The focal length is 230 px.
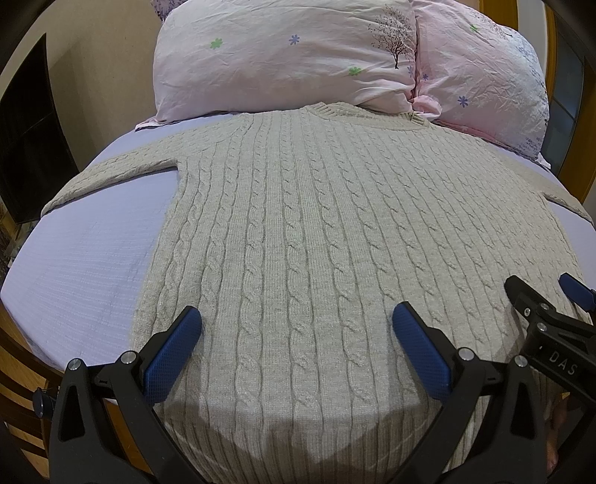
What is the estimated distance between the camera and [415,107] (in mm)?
330

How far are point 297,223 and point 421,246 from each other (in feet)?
0.285

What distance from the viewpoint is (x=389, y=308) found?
0.365 ft

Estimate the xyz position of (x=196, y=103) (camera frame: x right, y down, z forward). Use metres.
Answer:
(-0.176, -0.255, 0.329)

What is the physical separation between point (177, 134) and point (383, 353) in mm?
367

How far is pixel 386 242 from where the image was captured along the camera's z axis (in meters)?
0.142

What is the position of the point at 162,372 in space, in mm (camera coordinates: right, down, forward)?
(-48, 47, 64)

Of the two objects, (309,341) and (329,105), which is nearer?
(309,341)

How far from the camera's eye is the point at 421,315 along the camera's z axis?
0.348 ft

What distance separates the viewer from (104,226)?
0.166m

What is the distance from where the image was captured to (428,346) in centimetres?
7.0

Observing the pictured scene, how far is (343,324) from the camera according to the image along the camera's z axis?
10.7 cm

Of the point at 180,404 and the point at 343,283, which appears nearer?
the point at 180,404

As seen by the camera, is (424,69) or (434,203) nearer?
(434,203)

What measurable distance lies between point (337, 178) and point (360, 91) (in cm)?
24.2

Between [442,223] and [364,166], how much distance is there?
0.094 m

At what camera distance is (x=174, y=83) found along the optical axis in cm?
30.4

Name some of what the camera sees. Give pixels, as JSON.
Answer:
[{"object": "beige cable-knit sweater", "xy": [298, 223]}, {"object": "pale lilac sheet", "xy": [85, 260]}]
